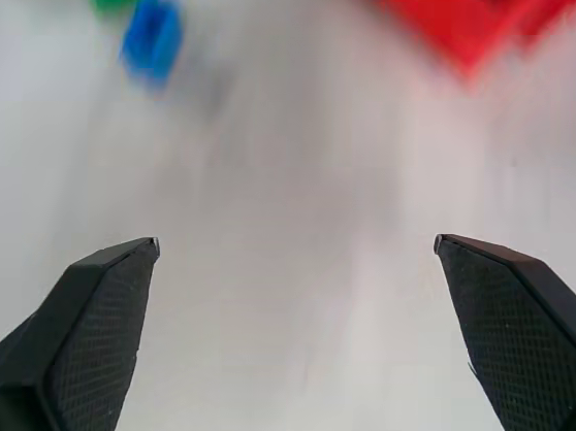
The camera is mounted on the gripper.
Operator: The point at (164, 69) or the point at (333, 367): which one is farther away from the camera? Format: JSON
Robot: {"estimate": "point at (164, 69)"}
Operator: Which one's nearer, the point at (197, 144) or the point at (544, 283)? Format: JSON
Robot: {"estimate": "point at (544, 283)"}
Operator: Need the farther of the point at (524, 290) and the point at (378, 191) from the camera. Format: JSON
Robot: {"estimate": "point at (378, 191)"}
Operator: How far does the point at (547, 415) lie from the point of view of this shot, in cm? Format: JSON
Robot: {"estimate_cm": 6.5}
